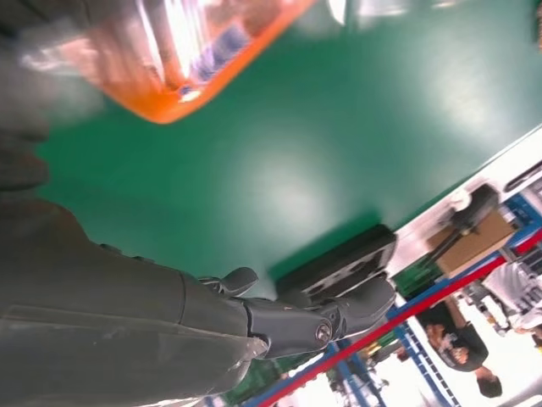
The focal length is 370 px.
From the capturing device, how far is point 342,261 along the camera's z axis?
69.4cm

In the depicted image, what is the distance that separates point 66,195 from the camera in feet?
1.011

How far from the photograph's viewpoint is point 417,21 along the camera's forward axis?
302mm

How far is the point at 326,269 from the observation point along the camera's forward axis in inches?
27.35

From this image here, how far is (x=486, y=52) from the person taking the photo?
384 mm
